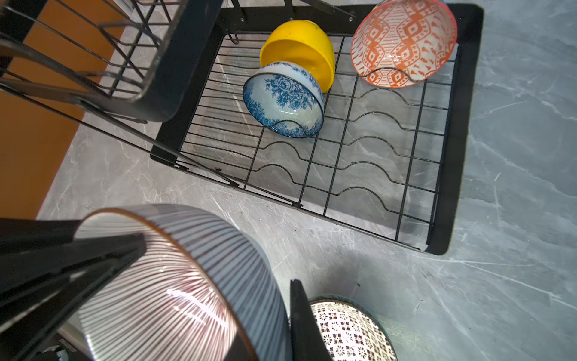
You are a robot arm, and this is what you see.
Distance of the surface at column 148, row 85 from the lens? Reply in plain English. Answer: The surface at column 148, row 85 lies at roughly 89 millimeters from the camera.
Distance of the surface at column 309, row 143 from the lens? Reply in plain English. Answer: The surface at column 309, row 143 lies at roughly 329 millimeters from the camera.
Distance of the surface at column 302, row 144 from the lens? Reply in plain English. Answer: The surface at column 302, row 144 lies at roughly 332 millimeters from the camera.
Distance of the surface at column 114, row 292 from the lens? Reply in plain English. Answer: The surface at column 114, row 292 lies at roughly 109 millimeters from the camera.
